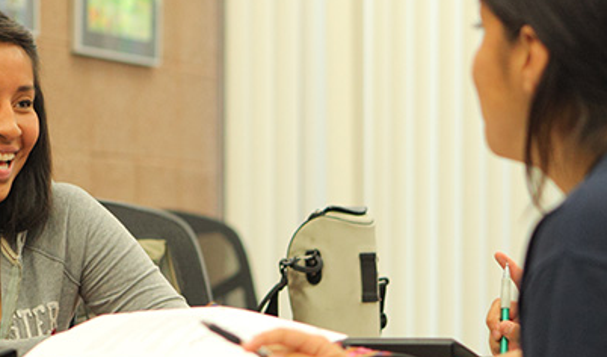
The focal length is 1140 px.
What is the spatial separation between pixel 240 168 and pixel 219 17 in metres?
0.64

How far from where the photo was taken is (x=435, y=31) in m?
4.45

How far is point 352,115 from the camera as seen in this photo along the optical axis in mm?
4561

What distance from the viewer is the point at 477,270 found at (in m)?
4.38

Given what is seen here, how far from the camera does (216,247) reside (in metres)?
3.08

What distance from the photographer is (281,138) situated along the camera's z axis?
4.67 meters

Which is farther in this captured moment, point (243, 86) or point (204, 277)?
point (243, 86)

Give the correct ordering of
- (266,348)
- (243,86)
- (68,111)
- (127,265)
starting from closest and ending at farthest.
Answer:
(266,348)
(127,265)
(68,111)
(243,86)

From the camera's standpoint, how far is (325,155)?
4615 millimetres

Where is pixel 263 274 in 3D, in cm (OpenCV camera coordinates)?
(-16, 38, 458)

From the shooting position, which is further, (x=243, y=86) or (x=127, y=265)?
(x=243, y=86)

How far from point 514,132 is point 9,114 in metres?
1.40

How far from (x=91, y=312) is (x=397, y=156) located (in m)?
2.33

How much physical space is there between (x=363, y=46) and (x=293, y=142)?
0.48 meters

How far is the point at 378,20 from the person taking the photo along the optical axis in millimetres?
4534

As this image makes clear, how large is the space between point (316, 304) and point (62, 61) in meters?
1.89

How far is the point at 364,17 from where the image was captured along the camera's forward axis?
15.0 ft

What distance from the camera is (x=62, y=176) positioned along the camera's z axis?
3901 mm

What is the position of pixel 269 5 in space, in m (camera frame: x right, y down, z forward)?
(-0.14, -0.71, 4.68)

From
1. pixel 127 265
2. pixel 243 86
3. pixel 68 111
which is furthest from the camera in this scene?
pixel 243 86

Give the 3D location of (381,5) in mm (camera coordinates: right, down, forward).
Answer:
(307, -683, 4526)

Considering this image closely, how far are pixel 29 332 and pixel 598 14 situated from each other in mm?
1439
